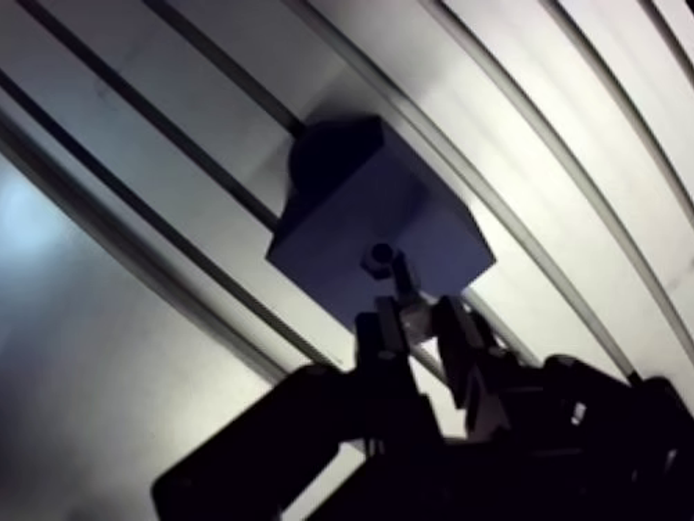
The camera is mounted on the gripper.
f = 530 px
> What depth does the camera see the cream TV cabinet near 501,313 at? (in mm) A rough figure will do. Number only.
not visible
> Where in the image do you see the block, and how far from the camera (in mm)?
348,229, 230 millimeters
